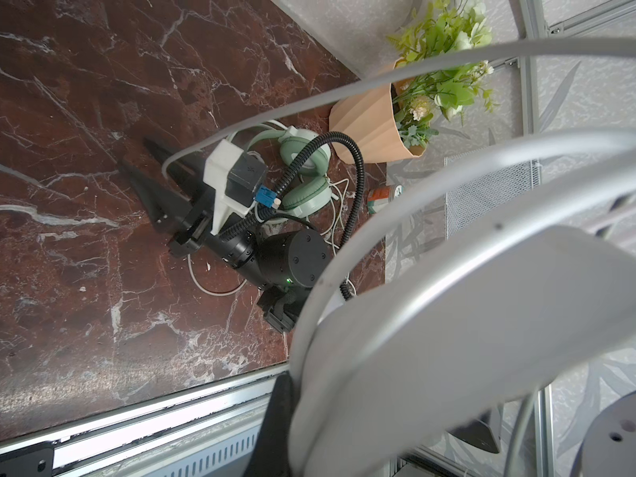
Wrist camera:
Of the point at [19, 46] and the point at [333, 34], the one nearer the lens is the point at [19, 46].
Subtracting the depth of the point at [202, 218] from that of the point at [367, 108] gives 30.8cm.
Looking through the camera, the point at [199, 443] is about 41.8cm away.
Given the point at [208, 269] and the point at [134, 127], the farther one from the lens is the point at [208, 269].
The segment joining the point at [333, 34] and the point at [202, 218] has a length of 64.0cm.
